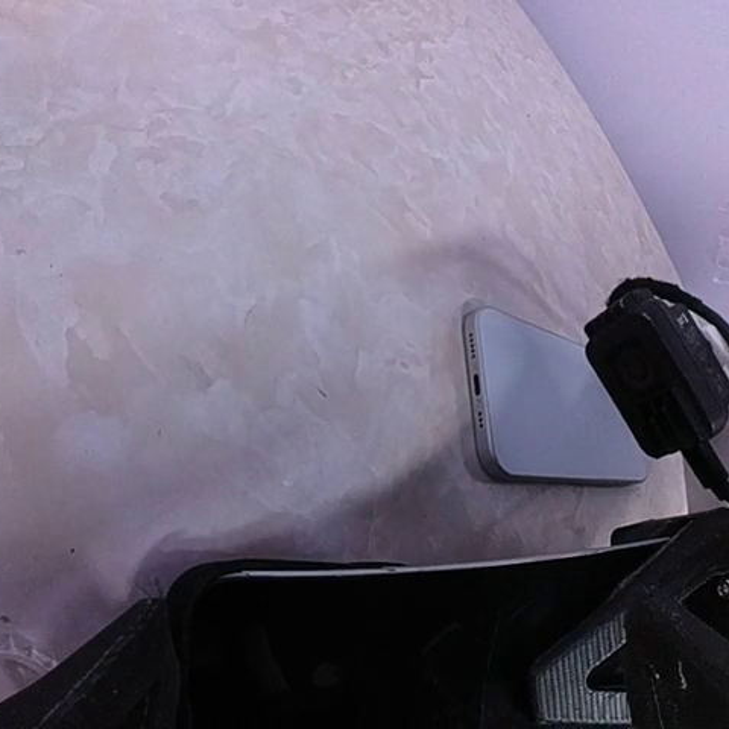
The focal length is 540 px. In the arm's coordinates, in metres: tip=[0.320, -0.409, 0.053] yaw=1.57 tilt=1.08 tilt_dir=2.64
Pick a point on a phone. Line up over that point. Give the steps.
Phone: at (406, 653)
Where the gripper would land: (334, 626)
Offset right in the image ≈ 0.017 m
Offset up in the image ≈ -0.007 m
Image right, in the arm's axes = (cos(yaw), sin(yaw)) = (cos(1.57), sin(1.57)) = (0.001, 1.000)
Image up, in the arm's axes = (-sin(yaw), cos(yaw)) = (-1.000, 0.001)
Move = offset right × image right + offset up × image up = 0.017 × (0.001, 1.000) + (-0.007) × (-1.000, 0.001) = (0.007, 0.017) m
Goal = tip + move = (0.320, -0.409) + (0.007, 0.017) = (0.327, -0.392) m
Length of the move = √(0.007² + 0.017²) = 0.018 m
Already lined up (within 0.02 m)? 0.018 < 0.02, so yes
